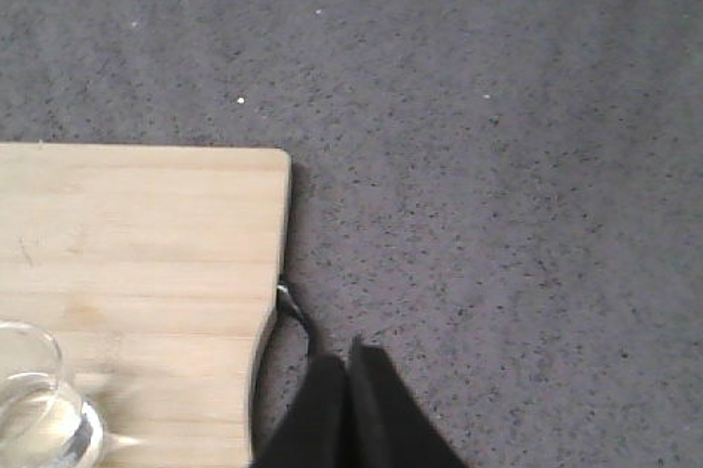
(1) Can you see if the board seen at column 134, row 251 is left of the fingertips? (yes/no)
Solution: yes
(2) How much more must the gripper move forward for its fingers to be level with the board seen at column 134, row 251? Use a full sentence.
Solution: Along the gripper's pointing direction, the board seen at column 134, row 251 lies ahead of the fingertips by 23.5cm.
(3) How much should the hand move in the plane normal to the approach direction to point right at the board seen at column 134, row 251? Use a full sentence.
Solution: Aligning the claw with the board seen at column 134, row 251 in the gripper frame takes 10.4cm left and 7.7cm down.
